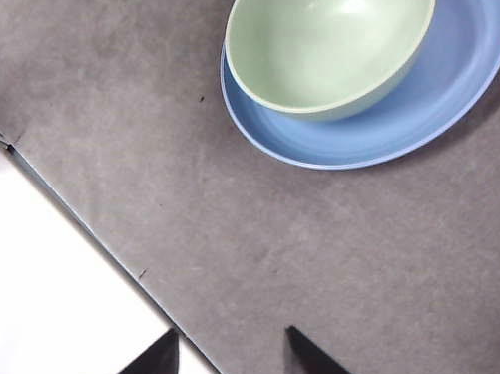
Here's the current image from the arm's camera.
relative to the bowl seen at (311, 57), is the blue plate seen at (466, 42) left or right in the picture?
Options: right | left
right
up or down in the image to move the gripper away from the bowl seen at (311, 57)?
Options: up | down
down
